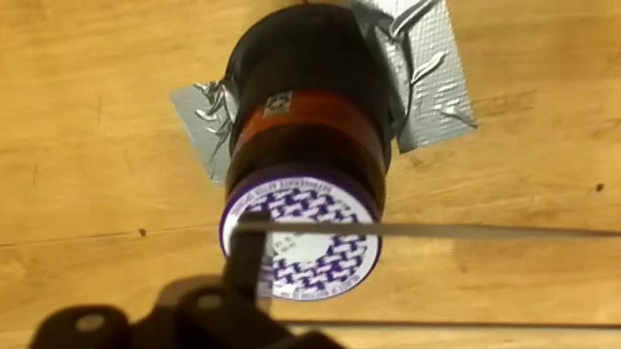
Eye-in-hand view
Prompt: Report the depth value at the spot at pixel (x=134, y=120). (in millimetres) Roughly is fine.
Response: 408mm

Prompt: Where along the depth axis is the spot at pixel (x=227, y=144), counting from the camera? (in millimetres) Roughly is fine.
Response: 412mm

Prompt: is the spot at pixel (x=34, y=239) nearer to camera compared to the spot at pixel (x=336, y=149)
Response: no

Prompt: Is the spot at pixel (x=411, y=0) or is the spot at pixel (x=612, y=262) the farther one from the camera?
Response: the spot at pixel (x=612, y=262)

Prompt: How far into the scene is the spot at pixel (x=223, y=195), counting from the camera? (in millimetres) Roughly is fine.
Response: 436mm

Prompt: Give an estimate of the distance between the spot at pixel (x=411, y=0) and the spot at pixel (x=134, y=120). (in millimetres) Roughly is fine.
Response: 181mm

